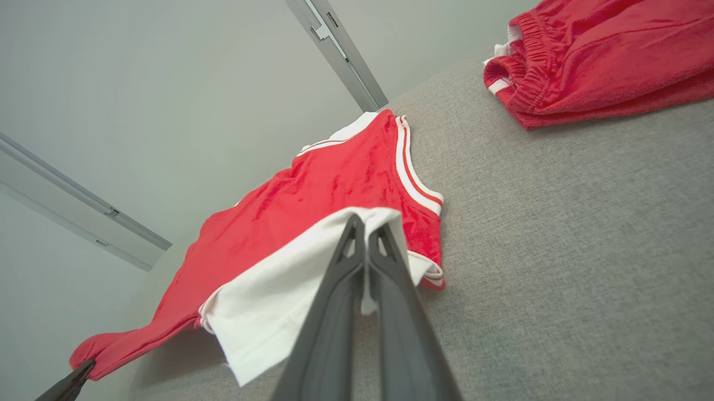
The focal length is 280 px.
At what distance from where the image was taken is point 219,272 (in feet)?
1.071

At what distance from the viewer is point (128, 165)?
778 millimetres

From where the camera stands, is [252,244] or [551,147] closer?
[551,147]

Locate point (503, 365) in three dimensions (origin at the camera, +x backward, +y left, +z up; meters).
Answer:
(-0.130, -0.071, -0.080)

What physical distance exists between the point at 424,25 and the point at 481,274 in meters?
0.596

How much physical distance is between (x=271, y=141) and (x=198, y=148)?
0.680 feet

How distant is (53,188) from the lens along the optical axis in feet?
2.648

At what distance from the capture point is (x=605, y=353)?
0.112m

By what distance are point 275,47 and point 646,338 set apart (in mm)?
702

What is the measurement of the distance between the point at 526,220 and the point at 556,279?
0.125 ft

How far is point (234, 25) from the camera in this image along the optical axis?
1.865 feet

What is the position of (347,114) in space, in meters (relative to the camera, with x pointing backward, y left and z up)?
(-0.707, 0.025, 0.218)

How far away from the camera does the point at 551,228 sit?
15.3 centimetres

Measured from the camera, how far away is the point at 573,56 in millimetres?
170

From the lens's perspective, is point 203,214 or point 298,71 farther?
point 203,214

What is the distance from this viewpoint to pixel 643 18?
0.524 ft

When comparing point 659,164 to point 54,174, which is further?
point 54,174
